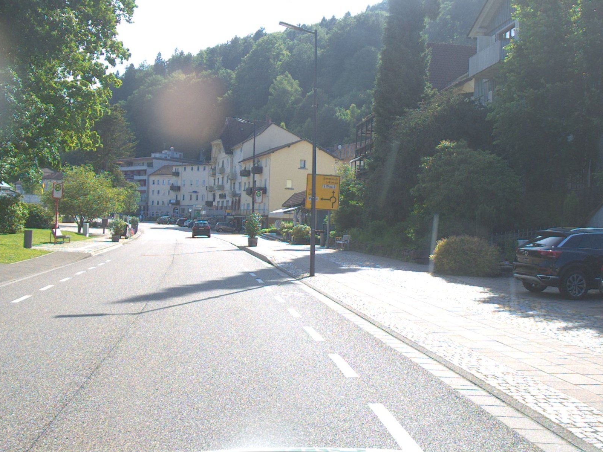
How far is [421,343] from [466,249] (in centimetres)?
1175

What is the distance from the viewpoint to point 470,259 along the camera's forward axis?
19.0 m

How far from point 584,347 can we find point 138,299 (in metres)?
8.08

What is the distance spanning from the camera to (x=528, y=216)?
80.3ft

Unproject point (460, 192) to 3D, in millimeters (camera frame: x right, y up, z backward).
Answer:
(6112, 1229, -23579)

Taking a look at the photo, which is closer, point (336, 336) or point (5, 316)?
point (336, 336)

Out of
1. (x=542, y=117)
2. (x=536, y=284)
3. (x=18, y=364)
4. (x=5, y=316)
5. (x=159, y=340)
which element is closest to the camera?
(x=18, y=364)

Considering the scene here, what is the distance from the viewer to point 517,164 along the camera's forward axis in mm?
26427

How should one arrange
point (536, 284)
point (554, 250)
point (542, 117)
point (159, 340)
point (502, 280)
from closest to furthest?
point (159, 340)
point (554, 250)
point (536, 284)
point (502, 280)
point (542, 117)

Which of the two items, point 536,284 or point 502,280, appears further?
point 502,280

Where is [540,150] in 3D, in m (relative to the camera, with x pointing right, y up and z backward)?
(9.68, 2.91, -24.87)

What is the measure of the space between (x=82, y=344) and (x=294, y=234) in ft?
123

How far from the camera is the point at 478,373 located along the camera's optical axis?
637 cm

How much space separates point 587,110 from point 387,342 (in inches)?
820

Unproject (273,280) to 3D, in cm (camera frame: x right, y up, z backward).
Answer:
(-77, -142, -1662)

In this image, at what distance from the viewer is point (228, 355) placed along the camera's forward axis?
7.16 meters

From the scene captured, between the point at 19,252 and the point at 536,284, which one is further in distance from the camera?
the point at 19,252

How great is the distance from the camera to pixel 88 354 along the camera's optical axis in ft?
23.3

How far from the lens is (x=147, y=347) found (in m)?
7.48

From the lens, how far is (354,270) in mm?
19861

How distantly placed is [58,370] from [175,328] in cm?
273

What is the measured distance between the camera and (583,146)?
2405 centimetres

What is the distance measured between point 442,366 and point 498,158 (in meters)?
18.9
